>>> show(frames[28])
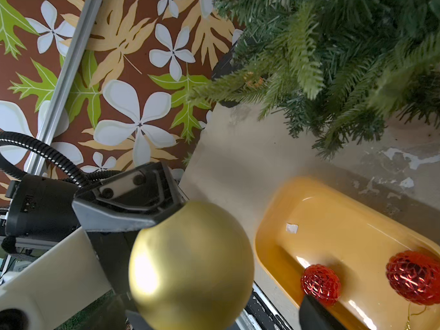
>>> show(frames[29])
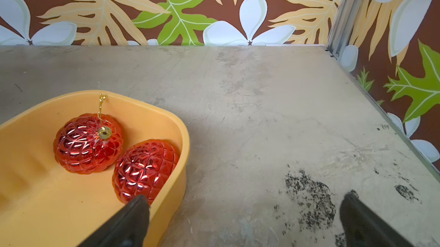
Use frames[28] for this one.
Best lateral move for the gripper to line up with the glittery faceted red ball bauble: right.
